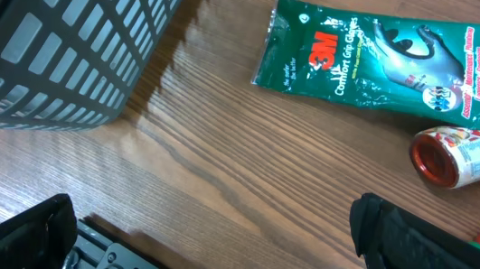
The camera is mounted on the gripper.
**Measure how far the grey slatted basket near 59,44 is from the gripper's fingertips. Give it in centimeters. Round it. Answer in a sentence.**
The straight-line distance between the gripper tips and the grey slatted basket near 59,44 is 15cm.

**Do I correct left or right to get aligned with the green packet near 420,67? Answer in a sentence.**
To reach the green packet near 420,67, the hand has to go right.

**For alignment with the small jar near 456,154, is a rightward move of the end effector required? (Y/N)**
Y.

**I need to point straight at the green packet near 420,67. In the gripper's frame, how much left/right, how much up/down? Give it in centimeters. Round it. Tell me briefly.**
You'd move 24cm right and 4cm down.

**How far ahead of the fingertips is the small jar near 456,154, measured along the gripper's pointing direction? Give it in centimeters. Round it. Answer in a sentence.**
Measured along the approach axis, the fingertips are short of the small jar near 456,154 by 18cm.

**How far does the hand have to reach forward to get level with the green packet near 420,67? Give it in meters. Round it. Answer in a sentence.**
To be level with the green packet near 420,67, the gripper must still advance 0.26m.

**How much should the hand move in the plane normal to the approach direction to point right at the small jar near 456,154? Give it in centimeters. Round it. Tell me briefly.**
You'd move 25cm right and 10cm down.

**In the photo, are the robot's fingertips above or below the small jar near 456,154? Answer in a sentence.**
In the photo, the robot's fingertips are below the small jar near 456,154.

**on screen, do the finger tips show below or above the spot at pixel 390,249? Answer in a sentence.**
The finger tips appear above the spot at pixel 390,249 in the picture.

